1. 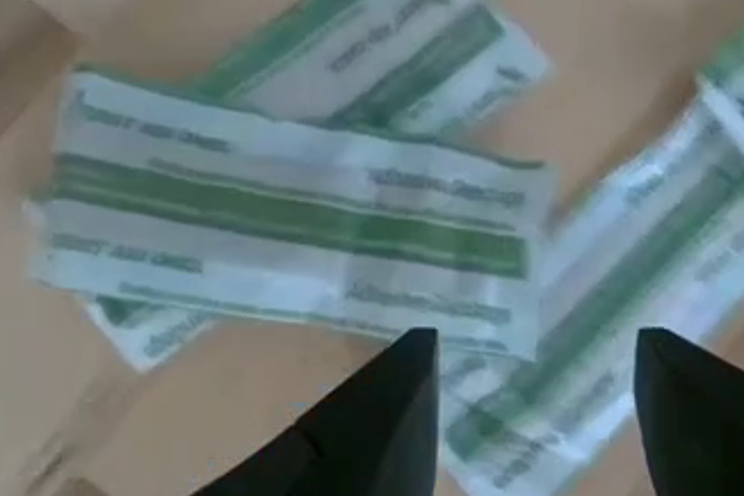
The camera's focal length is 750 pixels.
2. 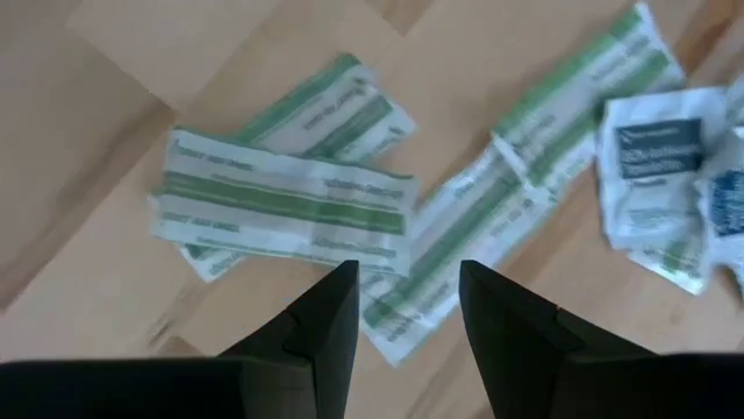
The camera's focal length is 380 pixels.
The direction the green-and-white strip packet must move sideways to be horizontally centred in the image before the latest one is right.
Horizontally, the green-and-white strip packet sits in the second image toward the left.
